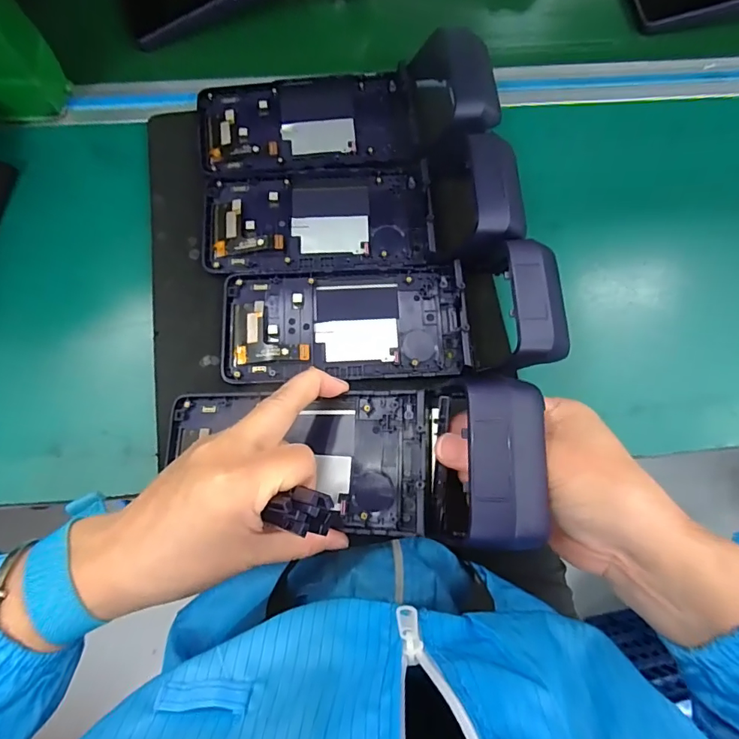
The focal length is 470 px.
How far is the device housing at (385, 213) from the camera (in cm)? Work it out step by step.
Opposite edges: (204, 249), (519, 186)
Real size ~ 22.5 cm
Size in the image = sqrt((519 - 204)**2 + (249 - 186)**2) = 321 px
Distance from the camera = focal length * real size / size in the image = 470 * 22.5 / 321 = 32.9 cm
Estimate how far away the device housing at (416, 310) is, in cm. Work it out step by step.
Opposite edges: (223, 343), (563, 299)
Real size ~ 22.4 cm
Size in the image = sqrt((563 - 223)**2 + (343 - 299)**2) = 343 px
Distance from the camera = focal length * real size / size in the image = 470 * 22.4 / 343 = 30.7 cm
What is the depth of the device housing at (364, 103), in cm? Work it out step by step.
Opposite edges: (202, 154), (494, 78)
Real size ~ 22.9 cm
Size in the image = sqrt((494 - 202)**2 + (154 - 78)**2) = 302 px
Distance from the camera = focal length * real size / size in the image = 470 * 22.9 / 302 = 35.6 cm
